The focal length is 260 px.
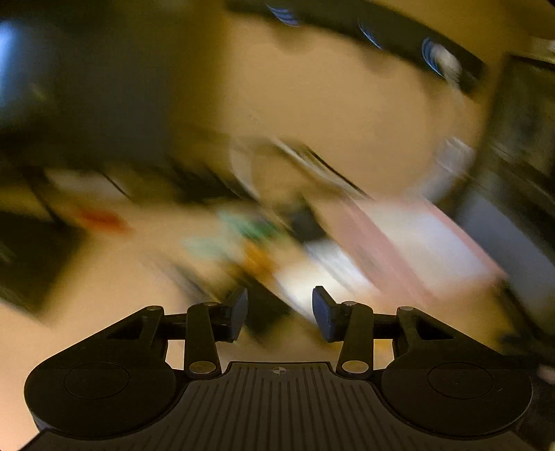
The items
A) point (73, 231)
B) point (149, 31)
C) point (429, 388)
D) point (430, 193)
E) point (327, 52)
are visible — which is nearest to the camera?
point (429, 388)

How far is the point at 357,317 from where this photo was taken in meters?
0.088

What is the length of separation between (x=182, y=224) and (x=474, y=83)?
567 mm

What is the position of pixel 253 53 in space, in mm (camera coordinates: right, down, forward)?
(-39, -259, 334)

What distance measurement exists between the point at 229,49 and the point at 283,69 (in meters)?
0.089

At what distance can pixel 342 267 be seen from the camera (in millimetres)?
284

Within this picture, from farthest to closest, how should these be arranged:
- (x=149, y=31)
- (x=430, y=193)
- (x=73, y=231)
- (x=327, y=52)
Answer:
(x=430, y=193), (x=327, y=52), (x=73, y=231), (x=149, y=31)

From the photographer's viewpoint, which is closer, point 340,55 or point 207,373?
point 207,373

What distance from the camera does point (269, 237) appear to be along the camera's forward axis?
312 mm

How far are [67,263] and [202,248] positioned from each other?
0.157 meters

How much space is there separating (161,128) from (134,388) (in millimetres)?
276

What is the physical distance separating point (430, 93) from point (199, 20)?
0.403m

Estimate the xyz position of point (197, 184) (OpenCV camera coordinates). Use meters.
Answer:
(-0.125, -0.065, 0.389)

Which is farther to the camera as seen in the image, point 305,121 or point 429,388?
point 305,121

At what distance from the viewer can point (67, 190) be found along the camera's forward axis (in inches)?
12.81

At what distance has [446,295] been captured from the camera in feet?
0.869

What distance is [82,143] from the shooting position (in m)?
0.254

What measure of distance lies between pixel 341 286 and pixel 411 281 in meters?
0.094

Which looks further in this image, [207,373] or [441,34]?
[441,34]

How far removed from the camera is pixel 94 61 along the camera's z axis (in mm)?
204

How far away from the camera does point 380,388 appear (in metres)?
0.051

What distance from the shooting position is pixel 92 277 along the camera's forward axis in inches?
8.29

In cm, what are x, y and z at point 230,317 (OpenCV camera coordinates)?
(-1.8, 3.3, 9.3)
